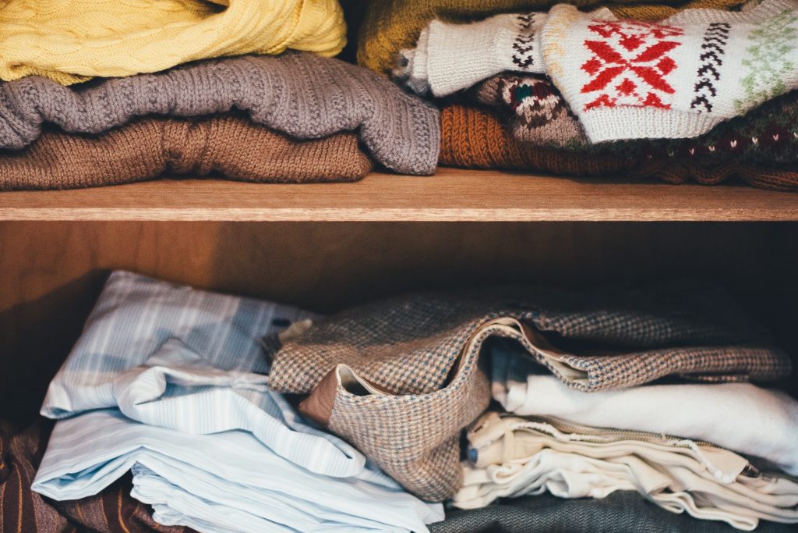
Q: The brown fabric @ 456,342 vs the point at 516,240: is the first one farther from the camera? Format: JSON
A: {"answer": false}
Q: How far is the point at 107,154 from where the picture was taken (inches)? Format: JSON
A: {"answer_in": 27.1}
Q: If I drew a straight line from the point at 516,240 to the brown fabric @ 456,342, how long would it be (inches)? Format: JSON
A: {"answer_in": 8.6}
